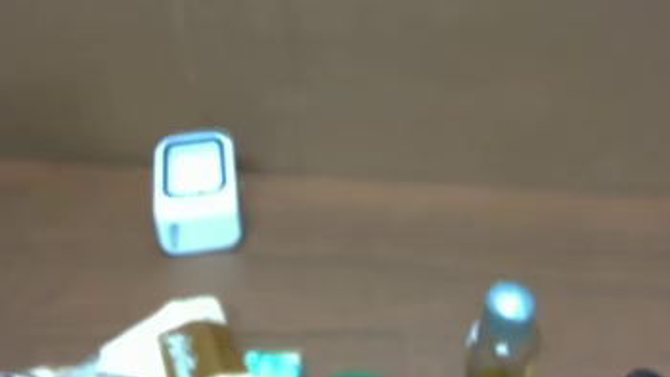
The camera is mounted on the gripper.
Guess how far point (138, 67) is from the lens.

77.7 cm.

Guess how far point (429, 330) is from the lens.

59.0 cm.

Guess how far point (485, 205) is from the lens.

75.0 cm.

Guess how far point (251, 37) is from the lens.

72.4 cm.

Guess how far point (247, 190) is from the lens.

80.0 cm.

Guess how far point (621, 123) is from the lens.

70.6 cm.

